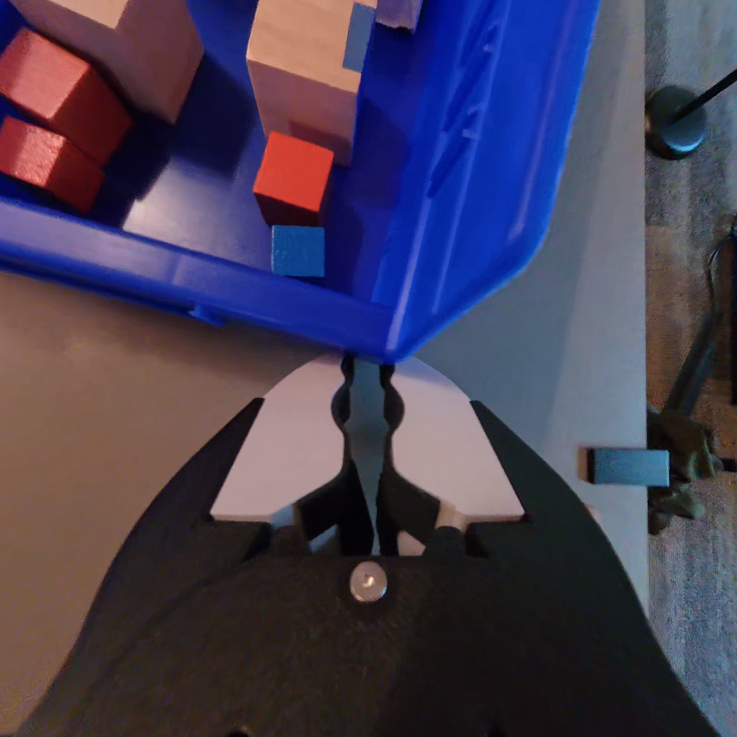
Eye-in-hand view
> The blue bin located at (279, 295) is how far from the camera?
Approx. 9.8cm
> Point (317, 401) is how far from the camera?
Approx. 9.4cm
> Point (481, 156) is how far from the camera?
Approx. 7.5cm
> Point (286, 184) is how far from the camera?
Approx. 11.7cm
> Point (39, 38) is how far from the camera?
Approx. 10.9cm
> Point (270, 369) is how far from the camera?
Approx. 14.1cm
